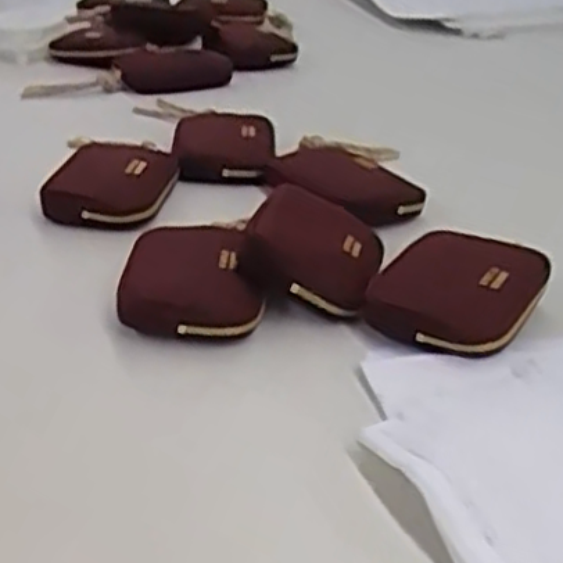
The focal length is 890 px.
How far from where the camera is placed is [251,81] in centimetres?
93.0

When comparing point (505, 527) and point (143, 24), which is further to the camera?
point (143, 24)

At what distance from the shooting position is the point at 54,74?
3.013 ft

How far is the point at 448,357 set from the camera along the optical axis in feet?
1.600

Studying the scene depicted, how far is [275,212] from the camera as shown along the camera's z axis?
0.583 metres

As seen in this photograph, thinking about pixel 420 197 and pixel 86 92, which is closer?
pixel 420 197

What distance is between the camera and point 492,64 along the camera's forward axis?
113.9 centimetres

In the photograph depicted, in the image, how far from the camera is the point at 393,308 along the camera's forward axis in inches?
19.70

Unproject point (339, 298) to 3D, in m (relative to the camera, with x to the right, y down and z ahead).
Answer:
(0.032, 0.011, 0.517)

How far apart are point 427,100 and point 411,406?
887 mm

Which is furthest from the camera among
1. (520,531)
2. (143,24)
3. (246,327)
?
(143,24)

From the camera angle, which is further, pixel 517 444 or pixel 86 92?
pixel 86 92

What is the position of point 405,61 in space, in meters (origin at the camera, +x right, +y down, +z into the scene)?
(0.156, -0.278, 1.211)

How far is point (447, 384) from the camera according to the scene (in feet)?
1.524

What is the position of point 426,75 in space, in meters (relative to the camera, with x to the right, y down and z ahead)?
(0.183, -0.261, 1.214)

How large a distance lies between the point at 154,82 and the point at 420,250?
0.426 meters

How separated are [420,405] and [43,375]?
0.680 ft

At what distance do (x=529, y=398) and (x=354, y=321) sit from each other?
107mm

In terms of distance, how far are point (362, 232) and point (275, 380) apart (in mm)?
137

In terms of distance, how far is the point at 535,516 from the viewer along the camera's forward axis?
1.218 feet

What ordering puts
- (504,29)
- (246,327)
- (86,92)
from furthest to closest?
(504,29) → (86,92) → (246,327)

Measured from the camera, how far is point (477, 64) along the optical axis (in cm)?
116.2

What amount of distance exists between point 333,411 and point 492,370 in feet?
0.299
